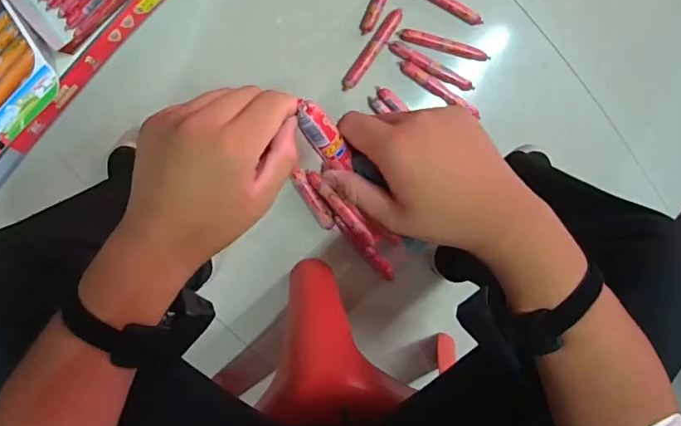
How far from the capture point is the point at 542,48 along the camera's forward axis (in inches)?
34.80

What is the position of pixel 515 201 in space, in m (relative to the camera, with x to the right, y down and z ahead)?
(0.117, -0.005, 0.326)

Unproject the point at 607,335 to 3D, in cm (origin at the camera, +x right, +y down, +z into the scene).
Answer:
(19.3, 9.2, 32.3)

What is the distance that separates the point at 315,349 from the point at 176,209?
45.6cm

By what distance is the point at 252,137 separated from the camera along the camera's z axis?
300 mm

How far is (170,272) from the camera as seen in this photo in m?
0.31

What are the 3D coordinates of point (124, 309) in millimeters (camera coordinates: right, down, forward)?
(-138, 67, 310)

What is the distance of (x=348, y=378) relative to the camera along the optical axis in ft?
2.17

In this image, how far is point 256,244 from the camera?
34.23 inches

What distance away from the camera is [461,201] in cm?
31.9

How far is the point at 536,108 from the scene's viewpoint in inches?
35.58

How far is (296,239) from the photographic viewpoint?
88.8cm

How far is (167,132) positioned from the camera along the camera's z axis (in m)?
0.30
